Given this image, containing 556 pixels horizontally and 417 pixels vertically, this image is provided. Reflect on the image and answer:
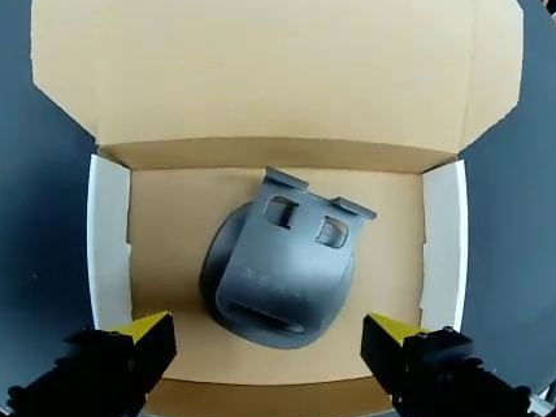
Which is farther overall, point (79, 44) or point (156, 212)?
point (156, 212)

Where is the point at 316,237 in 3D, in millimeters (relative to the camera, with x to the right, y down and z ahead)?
(19, 14, 131)

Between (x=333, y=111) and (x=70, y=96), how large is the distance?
0.121 metres

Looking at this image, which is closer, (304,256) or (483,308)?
(304,256)

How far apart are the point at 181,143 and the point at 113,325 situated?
0.102 meters

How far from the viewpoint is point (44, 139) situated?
0.148 metres

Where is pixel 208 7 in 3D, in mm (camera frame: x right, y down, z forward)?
(-26, -78, 83)

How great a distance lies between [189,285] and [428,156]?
148 millimetres

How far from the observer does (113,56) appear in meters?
0.088

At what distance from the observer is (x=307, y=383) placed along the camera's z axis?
0.476 feet

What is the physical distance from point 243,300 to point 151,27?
0.130 m

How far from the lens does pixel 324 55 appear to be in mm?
96

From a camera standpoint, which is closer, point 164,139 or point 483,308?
point 164,139

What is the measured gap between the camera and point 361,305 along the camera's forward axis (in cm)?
15.0

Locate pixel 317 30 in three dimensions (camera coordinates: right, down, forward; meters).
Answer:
(0.016, -0.070, 0.090)

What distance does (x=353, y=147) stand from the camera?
12.5 centimetres

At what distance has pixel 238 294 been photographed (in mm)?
127

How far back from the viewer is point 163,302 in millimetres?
142

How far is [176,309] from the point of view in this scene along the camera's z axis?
0.143 m

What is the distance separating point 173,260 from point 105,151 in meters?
0.071

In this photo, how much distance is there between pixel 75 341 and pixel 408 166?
174 mm
